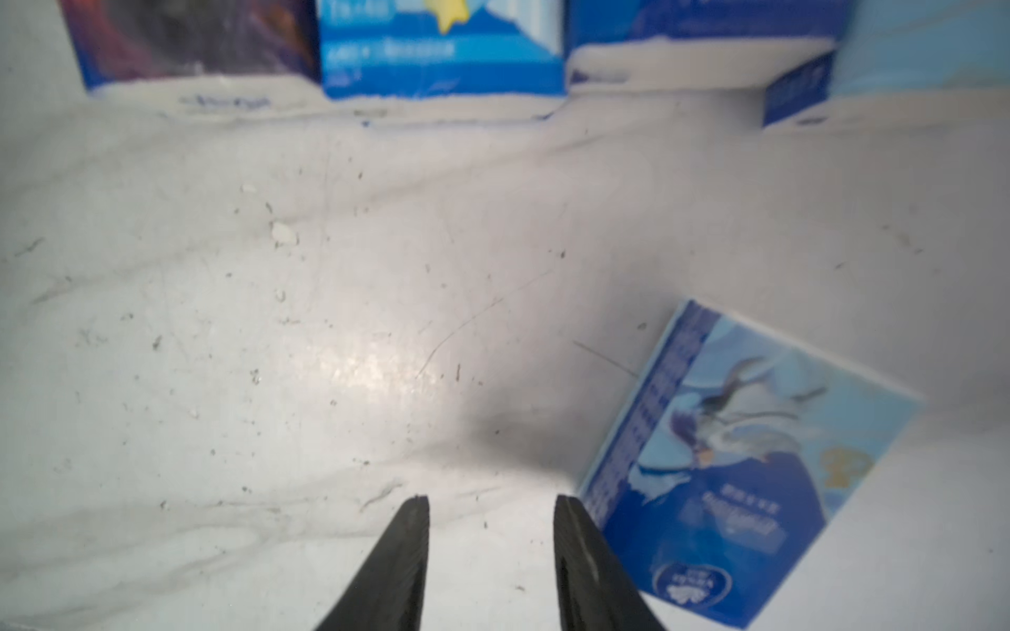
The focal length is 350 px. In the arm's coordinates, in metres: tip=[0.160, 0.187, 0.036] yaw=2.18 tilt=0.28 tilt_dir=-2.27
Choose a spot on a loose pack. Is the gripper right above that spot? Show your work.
Loose pack: at (737, 464)
Going straight down, the gripper lands at: (500, 457)
Offset right in the image ≈ 0.058 m
Offset up in the image ≈ 0.019 m
Image right, in the arm's axes = (cos(yaw), sin(yaw)) = (cos(2.18), sin(2.18)) = (-0.572, 0.820)
Image up, in the arm's axes = (-sin(yaw), cos(yaw)) = (-0.820, -0.572)
Move = offset right * image right + offset up * image up = 0.058 * (-0.572, 0.820) + 0.019 * (-0.820, -0.572) = (-0.049, 0.037) m
Target = tip + move = (0.160, 0.187) + (-0.049, 0.037) = (0.111, 0.224) m
Length of the move = sqrt((-0.049)^2 + 0.037^2) = 0.061 m
Lined up (within 0.02 m)? 0.061 >= 0.02, so no
